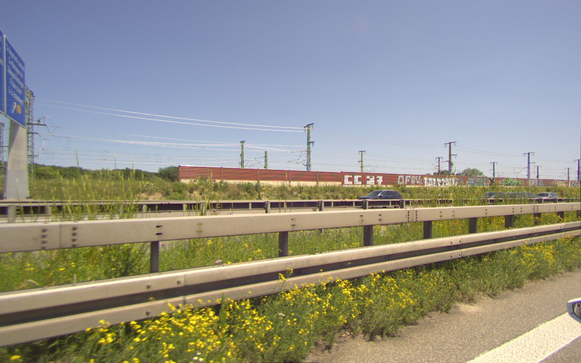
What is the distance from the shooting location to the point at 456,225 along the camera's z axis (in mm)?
6557

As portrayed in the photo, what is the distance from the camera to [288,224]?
3191 millimetres

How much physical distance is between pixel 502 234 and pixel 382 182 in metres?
48.7

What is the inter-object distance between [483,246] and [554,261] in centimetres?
179

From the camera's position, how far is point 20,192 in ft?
70.7

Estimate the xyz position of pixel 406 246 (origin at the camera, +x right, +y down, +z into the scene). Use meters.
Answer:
(1.48, 0.78, 3.86)

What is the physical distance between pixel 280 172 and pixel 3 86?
2919cm

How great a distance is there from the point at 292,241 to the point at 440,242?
219 centimetres

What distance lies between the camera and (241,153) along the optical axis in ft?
246

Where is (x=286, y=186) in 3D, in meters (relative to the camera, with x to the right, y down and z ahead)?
(-0.83, 0.30, 39.20)

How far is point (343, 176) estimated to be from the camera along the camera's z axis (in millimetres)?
48255

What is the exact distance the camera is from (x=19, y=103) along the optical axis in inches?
764

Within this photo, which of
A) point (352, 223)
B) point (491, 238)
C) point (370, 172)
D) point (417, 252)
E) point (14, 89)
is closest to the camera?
point (352, 223)

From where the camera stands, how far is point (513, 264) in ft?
15.4

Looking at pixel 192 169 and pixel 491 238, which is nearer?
pixel 491 238

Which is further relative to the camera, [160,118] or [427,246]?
[160,118]

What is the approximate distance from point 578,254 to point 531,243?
6.05ft

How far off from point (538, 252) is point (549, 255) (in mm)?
492

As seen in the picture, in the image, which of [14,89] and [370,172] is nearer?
[14,89]

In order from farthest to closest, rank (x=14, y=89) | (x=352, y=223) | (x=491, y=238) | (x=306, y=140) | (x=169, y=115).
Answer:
(x=306, y=140), (x=169, y=115), (x=14, y=89), (x=491, y=238), (x=352, y=223)

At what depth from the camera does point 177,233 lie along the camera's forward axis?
258 centimetres

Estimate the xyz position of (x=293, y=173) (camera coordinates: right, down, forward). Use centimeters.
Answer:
(15, -136, 4305)

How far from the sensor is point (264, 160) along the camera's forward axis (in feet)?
204
